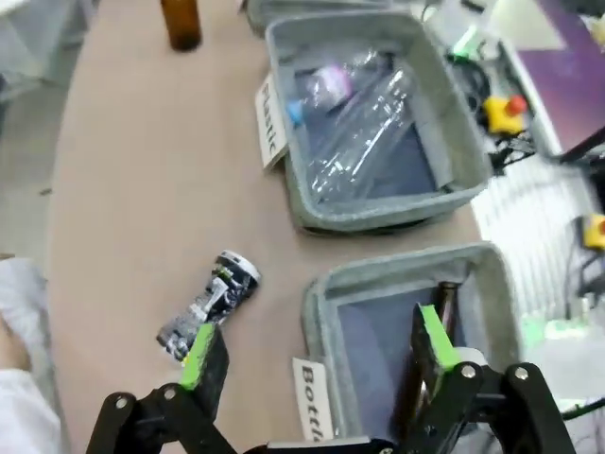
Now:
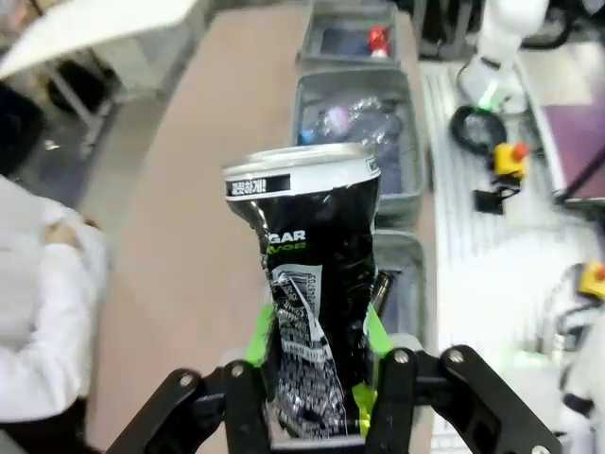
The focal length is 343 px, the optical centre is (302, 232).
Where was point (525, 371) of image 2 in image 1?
[565, 345]
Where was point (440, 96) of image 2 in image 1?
hidden
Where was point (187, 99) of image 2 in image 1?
[94, 81]
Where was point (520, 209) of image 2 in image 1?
[518, 167]
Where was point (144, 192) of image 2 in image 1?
[61, 238]
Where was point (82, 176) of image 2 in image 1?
out of view
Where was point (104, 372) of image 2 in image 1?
out of view
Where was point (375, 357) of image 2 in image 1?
on the gripper
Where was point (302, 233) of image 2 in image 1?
moved
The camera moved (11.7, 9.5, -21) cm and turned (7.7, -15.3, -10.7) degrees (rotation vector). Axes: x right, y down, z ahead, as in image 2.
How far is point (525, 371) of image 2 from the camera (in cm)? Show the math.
Same point in image 1: (565, 345)
Lens distortion: too large to triangulate
Depth ≈ 50.7 cm
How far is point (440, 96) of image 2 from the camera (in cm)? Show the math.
Same point in image 1: hidden, so can't triangulate
Depth ≈ 86.9 cm
